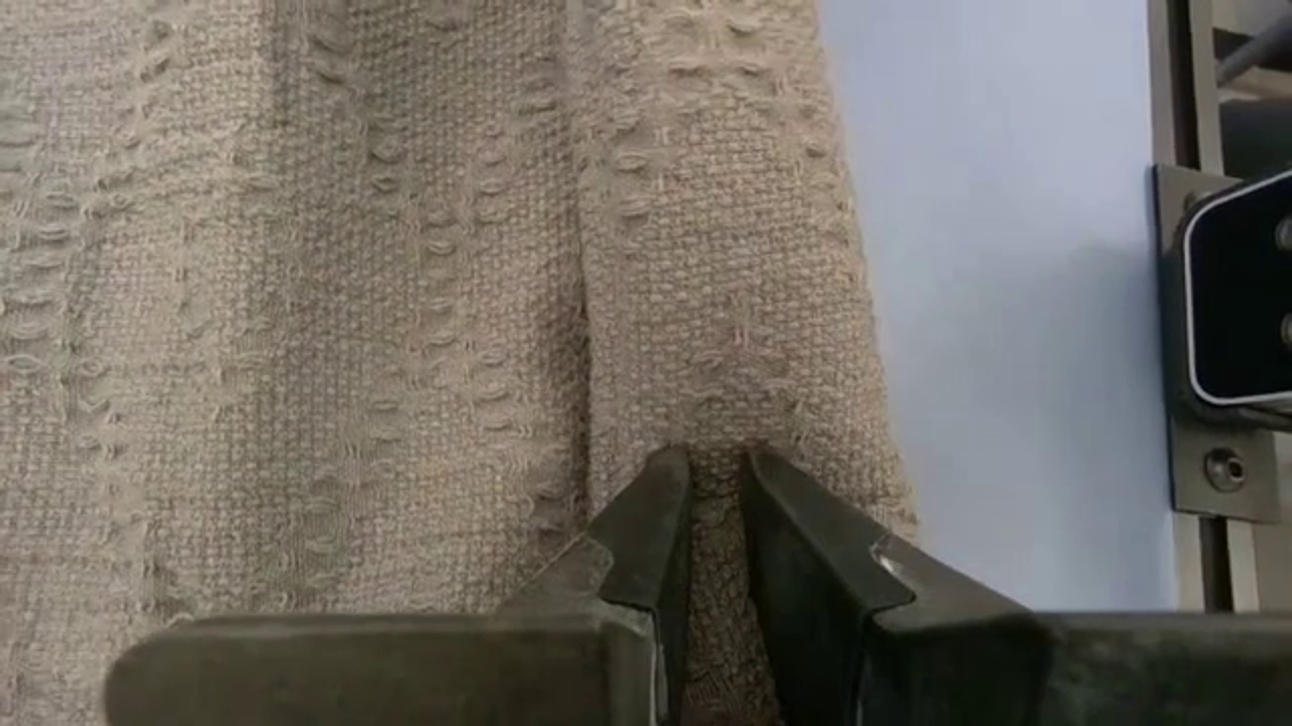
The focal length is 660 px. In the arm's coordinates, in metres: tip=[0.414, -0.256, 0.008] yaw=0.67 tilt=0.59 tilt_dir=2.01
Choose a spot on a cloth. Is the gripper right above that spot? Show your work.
Cloth: at (433, 245)
Where the gripper would land: (712, 482)
Gap right in the picture ≈ -0.050 m
Gap up in the picture ≈ 0.046 m
Picture right, in the arm's axes = (cos(yaw), sin(yaw)) = (cos(0.67), sin(0.67)) = (0.784, 0.621)
Picture up, in the arm's axes = (-sin(yaw), cos(yaw)) = (-0.621, 0.784)
Move = gap right × picture right + gap up × picture up = -0.050 × (0.784, 0.621) + 0.046 × (-0.621, 0.784) = (-0.068, 0.005) m
Goal = tip + move = (0.414, -0.256) + (-0.068, 0.005) = (0.346, -0.251) m
Length of the move = √((-0.068)² + 0.005²) = 0.068 m
Lined up (within 0.02 m)? 0.068 ≥ 0.02, so no
